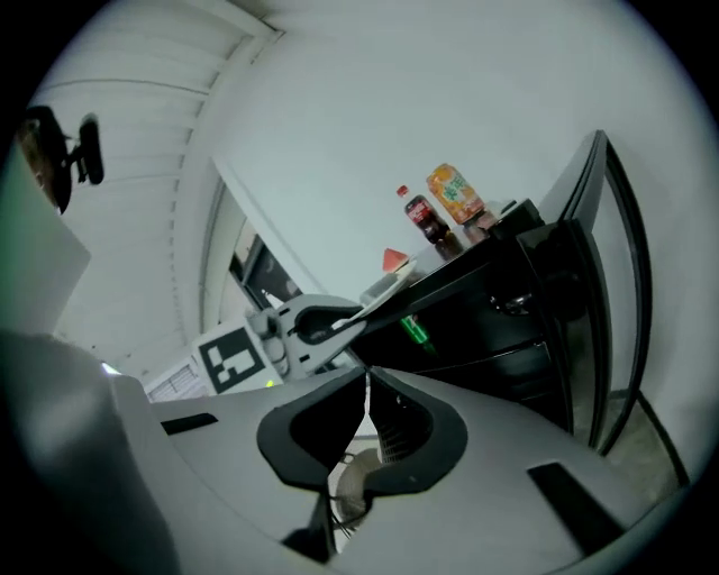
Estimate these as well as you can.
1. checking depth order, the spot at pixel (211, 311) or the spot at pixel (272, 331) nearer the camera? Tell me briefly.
The closer one is the spot at pixel (272, 331).
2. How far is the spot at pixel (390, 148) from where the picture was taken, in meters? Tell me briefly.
Its depth is about 0.411 m.
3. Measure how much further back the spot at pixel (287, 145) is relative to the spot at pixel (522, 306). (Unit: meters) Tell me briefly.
Estimated 0.392 m.
